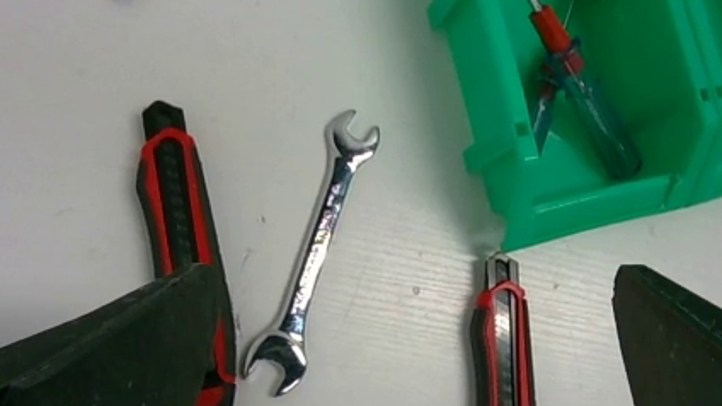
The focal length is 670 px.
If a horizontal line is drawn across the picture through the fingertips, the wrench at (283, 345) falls below it.
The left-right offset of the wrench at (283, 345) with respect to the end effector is 7.4 cm to the left.
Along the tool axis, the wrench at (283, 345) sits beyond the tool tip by 7.8 cm.
